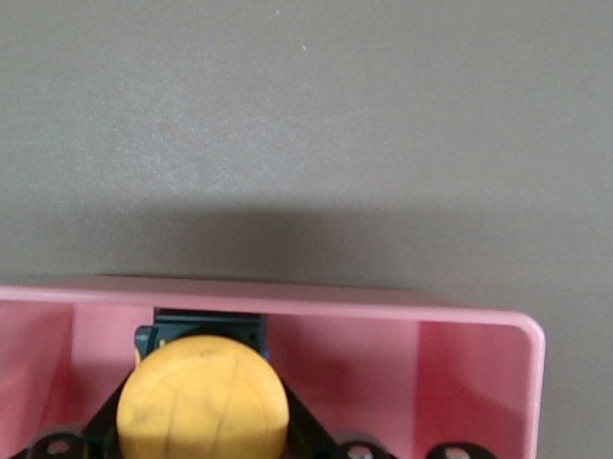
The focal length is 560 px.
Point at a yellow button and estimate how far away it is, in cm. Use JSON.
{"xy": [202, 412], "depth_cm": 12.1}
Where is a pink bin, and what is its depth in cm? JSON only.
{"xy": [415, 371], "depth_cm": 20.2}
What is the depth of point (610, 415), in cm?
20.6
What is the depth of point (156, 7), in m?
0.202
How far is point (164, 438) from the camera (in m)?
0.120
